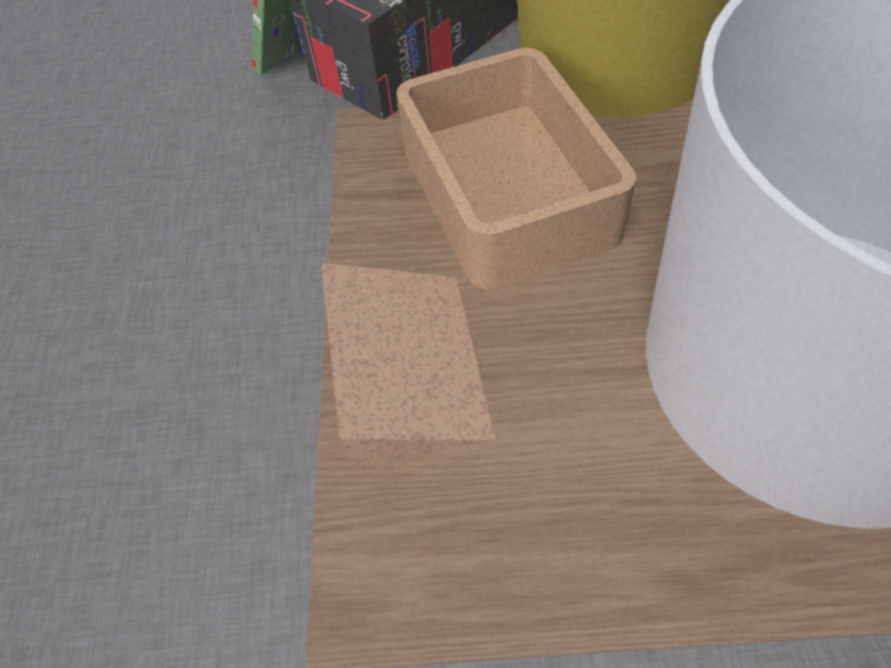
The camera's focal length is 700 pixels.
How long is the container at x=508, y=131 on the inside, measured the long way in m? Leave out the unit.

0.108

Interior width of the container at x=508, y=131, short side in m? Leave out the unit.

0.072

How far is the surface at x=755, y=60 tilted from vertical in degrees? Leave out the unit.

3

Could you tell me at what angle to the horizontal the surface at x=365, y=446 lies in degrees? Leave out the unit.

89

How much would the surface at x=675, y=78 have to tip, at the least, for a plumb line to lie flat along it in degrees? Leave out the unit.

3

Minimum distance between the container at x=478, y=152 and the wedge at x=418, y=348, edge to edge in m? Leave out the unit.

0.005

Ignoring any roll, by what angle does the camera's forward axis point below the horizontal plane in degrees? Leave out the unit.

56

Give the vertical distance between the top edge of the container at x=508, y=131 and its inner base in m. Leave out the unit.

0.034

